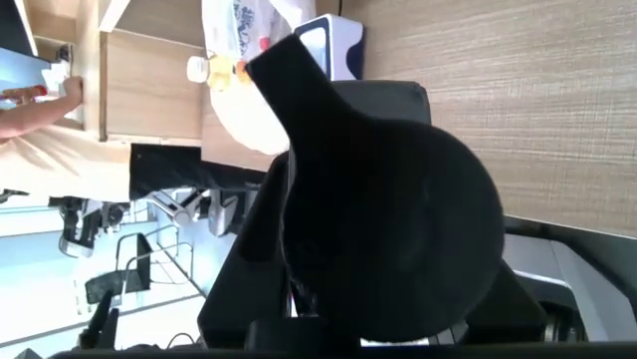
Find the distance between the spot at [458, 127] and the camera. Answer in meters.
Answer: 0.356
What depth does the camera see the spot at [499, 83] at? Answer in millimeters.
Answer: 324
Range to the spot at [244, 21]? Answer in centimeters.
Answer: 59.9
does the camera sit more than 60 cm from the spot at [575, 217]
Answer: No.
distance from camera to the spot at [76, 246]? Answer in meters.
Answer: 1.783
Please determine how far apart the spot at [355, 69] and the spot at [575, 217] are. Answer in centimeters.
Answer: 31.4
